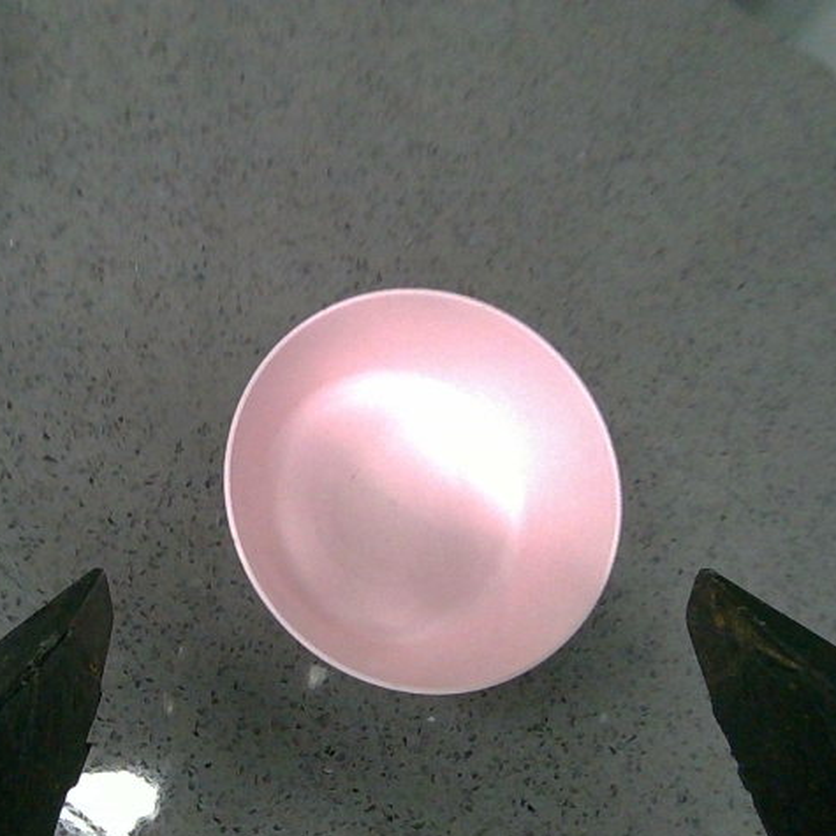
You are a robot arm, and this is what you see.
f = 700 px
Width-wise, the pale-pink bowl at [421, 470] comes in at 12 centimeters.
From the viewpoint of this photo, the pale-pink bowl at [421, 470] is 25 centimeters away.
